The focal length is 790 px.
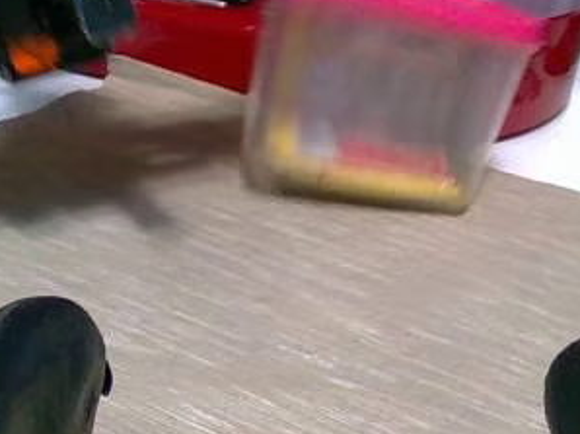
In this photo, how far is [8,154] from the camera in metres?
0.30

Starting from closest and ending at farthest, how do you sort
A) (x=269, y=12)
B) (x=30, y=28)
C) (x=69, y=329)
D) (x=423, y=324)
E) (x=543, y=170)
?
(x=69, y=329)
(x=30, y=28)
(x=423, y=324)
(x=269, y=12)
(x=543, y=170)

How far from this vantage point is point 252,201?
281 mm

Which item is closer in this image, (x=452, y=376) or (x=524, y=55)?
(x=452, y=376)

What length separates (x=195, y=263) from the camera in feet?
0.79

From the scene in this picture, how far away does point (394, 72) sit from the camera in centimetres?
26.6

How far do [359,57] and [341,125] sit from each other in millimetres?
24

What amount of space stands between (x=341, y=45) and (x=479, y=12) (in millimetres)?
48

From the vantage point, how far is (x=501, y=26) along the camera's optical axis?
0.26 m

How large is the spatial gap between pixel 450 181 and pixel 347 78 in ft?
0.18

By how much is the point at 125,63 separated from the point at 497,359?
244 mm

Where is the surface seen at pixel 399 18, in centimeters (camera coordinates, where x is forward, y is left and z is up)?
(25.7, -3.5, 6.3)

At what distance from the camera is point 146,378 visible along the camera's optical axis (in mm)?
191

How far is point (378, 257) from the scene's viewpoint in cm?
25.4

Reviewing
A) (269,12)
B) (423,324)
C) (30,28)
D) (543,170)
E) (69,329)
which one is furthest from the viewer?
(543,170)

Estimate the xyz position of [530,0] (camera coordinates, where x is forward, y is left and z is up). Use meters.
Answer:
(0.334, -0.099, 0.088)

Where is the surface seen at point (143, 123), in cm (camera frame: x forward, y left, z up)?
(33.3, 6.1, 3.9)

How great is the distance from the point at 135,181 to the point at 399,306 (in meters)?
0.11

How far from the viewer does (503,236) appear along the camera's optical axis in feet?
0.90

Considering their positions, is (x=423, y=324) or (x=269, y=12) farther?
(x=269, y=12)

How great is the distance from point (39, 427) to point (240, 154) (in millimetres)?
237

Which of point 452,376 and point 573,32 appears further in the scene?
point 573,32

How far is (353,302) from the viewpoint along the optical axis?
9.02 inches
